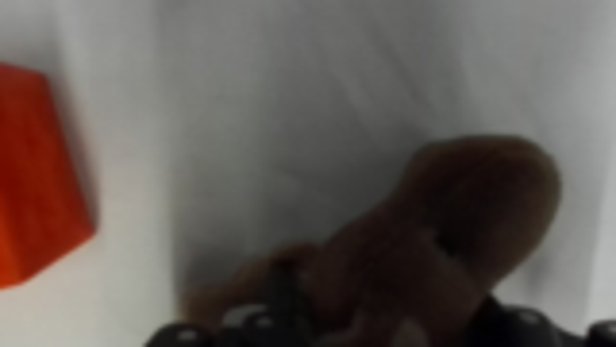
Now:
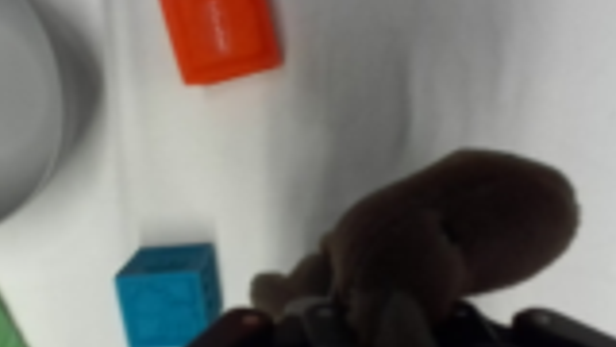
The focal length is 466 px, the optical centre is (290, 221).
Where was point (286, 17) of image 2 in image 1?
[93, 147]
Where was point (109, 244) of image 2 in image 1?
out of view
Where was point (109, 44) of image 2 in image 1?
out of view
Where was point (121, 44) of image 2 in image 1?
out of view
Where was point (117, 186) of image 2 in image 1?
out of view
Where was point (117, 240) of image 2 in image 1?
out of view
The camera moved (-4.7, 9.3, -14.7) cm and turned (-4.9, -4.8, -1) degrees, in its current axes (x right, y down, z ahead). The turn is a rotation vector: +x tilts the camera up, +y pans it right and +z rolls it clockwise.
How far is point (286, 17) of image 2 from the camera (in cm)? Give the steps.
Match in image 1: (93, 147)
Lens distortion: small
Without the rotation = (93, 147) rotated by (4.9, 4.8, 1) degrees = (136, 105)
Parallax in x = 136 - 286 = -150 px
Pixels from centre = 136 - 290 = -154 px
Depth = (focal length · move right - pixels from centre · move ahead) / parallax = (466 · (-4.7) - (-154) · (-14.7)) / (-150) = (-2190.2 - 2263.8) / (-150) = -4454 / (-150) = 29.7 cm
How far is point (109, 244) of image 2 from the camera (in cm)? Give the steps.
Match in image 1: out of view, so can't triangulate
Depth by eye ≈ 34.3 cm
